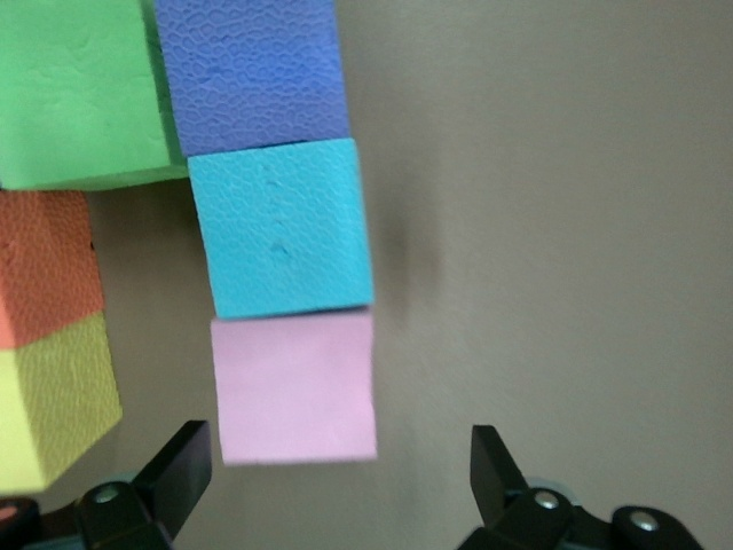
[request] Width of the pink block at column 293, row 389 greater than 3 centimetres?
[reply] Yes.
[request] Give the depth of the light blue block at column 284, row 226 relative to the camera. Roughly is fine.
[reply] Close to 16 centimetres.
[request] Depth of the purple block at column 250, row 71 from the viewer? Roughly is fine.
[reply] It's 15 centimetres away.
